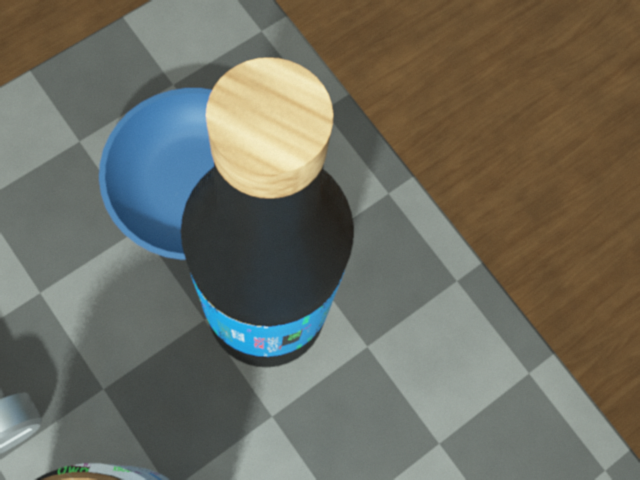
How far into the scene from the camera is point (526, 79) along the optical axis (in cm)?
141.5

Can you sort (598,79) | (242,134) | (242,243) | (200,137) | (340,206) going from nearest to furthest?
(242,134)
(242,243)
(340,206)
(200,137)
(598,79)

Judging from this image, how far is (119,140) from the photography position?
0.417m

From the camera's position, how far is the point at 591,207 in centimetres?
135.6

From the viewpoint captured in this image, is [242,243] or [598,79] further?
[598,79]

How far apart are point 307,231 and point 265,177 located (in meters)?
0.055

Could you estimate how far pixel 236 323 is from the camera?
30.1 centimetres

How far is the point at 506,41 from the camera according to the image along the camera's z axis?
1433mm

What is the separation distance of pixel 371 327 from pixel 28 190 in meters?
0.191

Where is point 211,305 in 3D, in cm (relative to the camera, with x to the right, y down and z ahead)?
(-4.0, 2.4, 29.7)

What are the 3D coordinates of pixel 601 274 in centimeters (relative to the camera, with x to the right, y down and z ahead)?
(45.8, 5.6, 132.4)

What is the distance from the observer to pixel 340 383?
1.332ft

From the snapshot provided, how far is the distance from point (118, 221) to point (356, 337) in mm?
132

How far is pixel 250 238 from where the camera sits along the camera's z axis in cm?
23.9

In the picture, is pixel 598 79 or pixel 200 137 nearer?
pixel 200 137

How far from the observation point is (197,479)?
0.389 meters

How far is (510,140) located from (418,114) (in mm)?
162

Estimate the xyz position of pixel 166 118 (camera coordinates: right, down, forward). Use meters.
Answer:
(-0.081, -0.064, 0.429)

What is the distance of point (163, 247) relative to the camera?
0.403 metres

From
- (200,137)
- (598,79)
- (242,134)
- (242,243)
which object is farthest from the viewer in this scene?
(598,79)

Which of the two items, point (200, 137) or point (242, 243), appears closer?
point (242, 243)

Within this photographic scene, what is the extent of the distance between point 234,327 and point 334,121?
17.1cm

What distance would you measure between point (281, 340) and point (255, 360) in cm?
6.0
